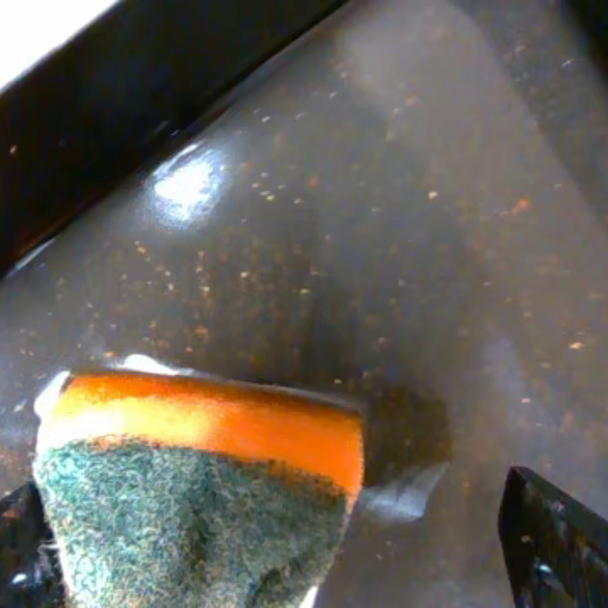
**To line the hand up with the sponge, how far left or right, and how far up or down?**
1.3 centimetres to the left / 1.2 centimetres up

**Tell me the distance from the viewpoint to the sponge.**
approximately 8.5 centimetres

